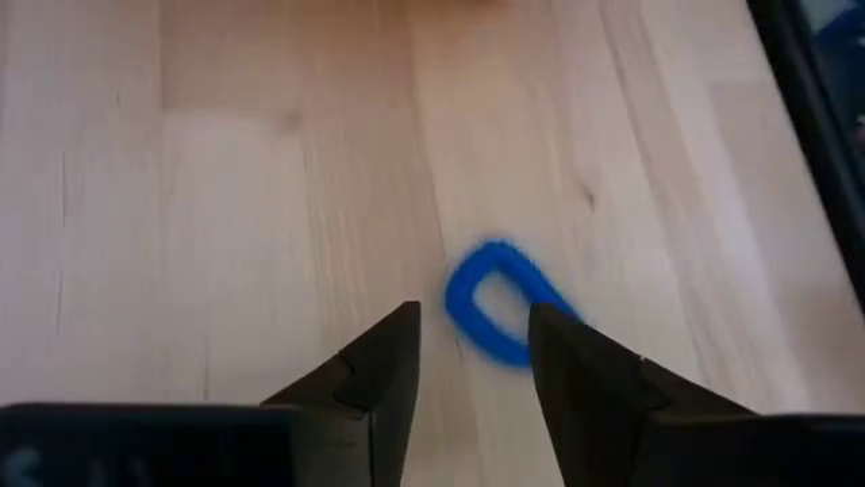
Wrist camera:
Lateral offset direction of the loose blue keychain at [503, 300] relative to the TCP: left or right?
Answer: Right.
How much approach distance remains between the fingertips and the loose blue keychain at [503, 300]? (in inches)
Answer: About 1.8in.
